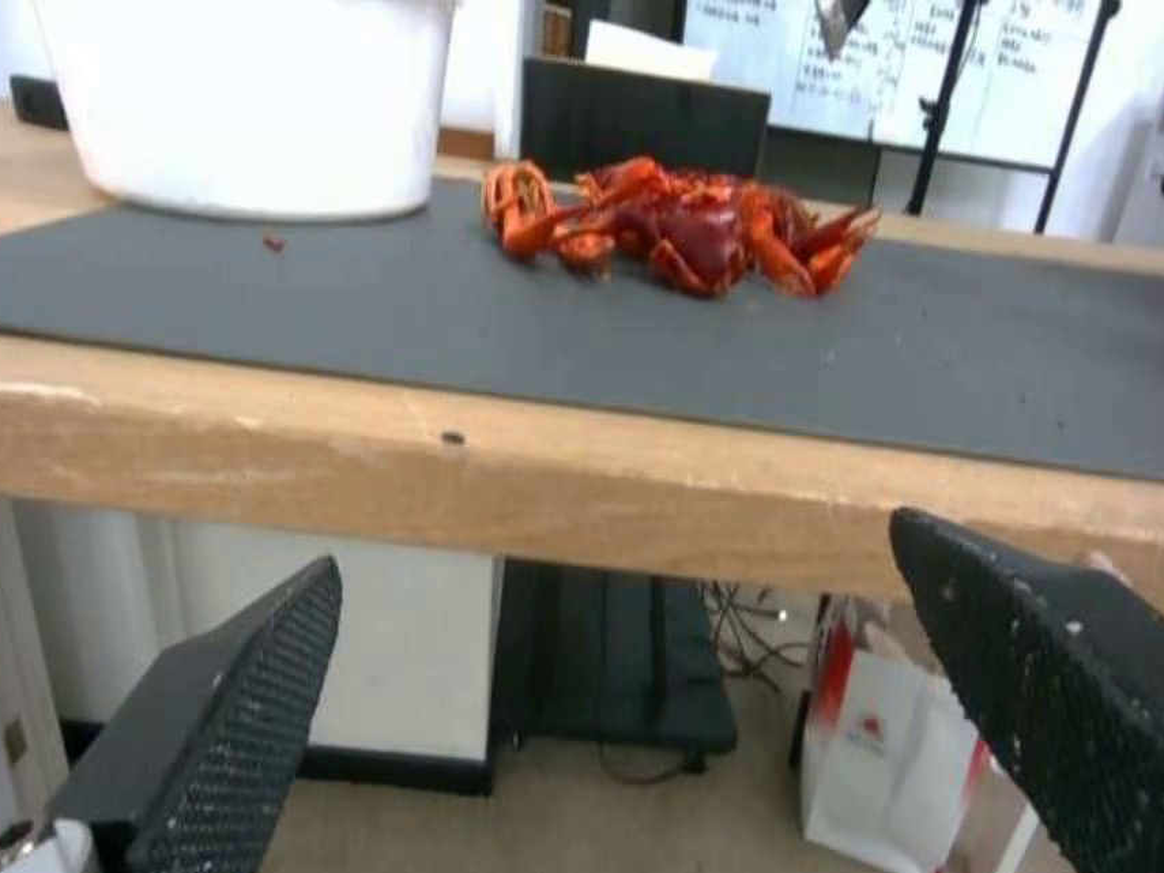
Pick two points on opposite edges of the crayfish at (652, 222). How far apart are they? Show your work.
Actual size ≈ 20.2 cm
Edges: (484, 189), (852, 262)
Size in pixels = sqrt((852 - 484)^2 + (262 - 189)^2) = 375 px
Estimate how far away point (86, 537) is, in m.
0.895
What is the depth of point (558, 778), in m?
1.150
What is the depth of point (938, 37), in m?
2.288
